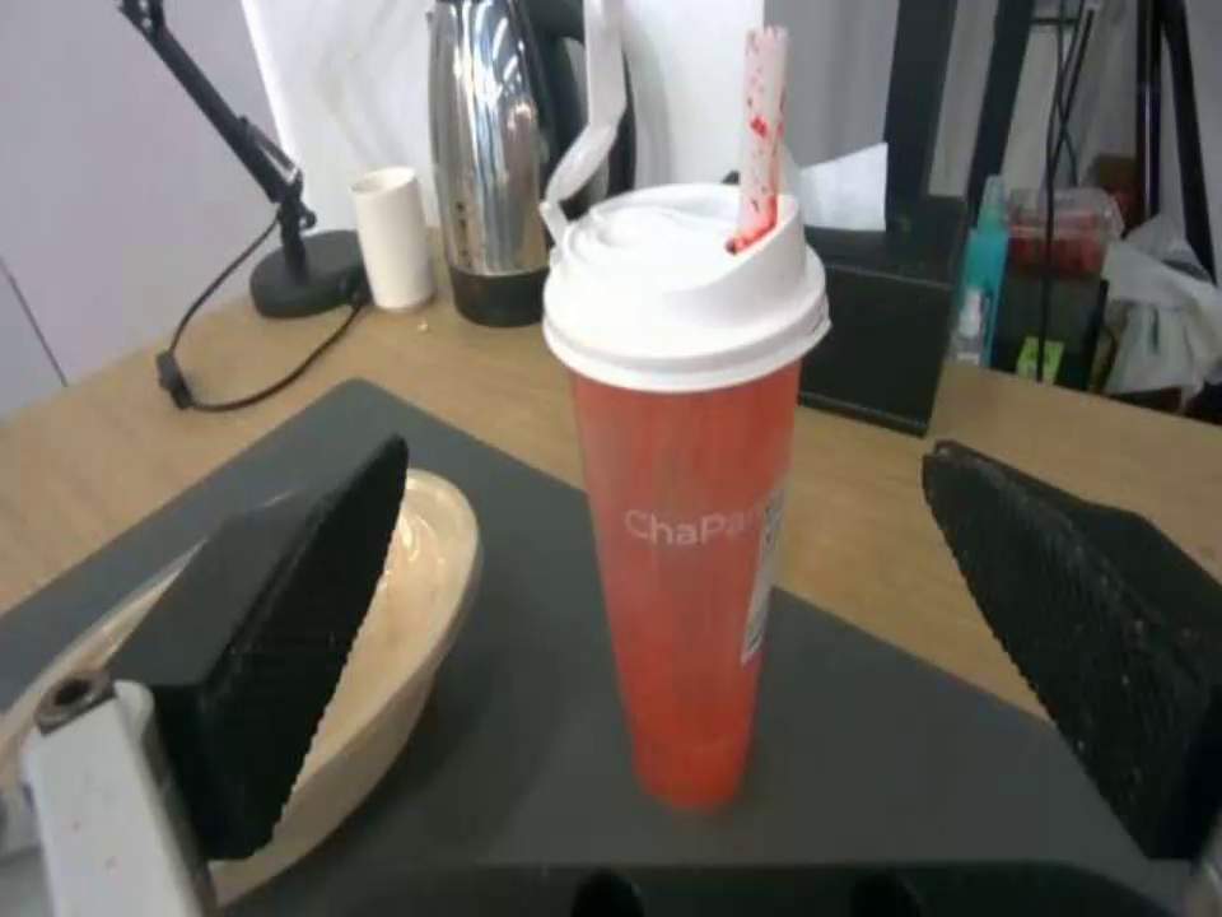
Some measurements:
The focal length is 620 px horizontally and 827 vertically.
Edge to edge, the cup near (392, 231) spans 6.6 cm.
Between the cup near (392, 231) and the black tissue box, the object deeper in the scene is the cup.
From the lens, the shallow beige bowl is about 31.0 cm away.
